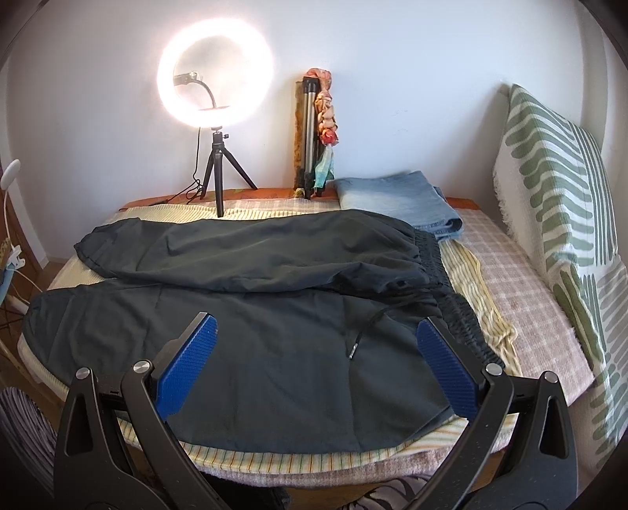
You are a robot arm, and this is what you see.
1. Locate any waistband with one point.
(467, 326)
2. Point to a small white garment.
can't see any small white garment
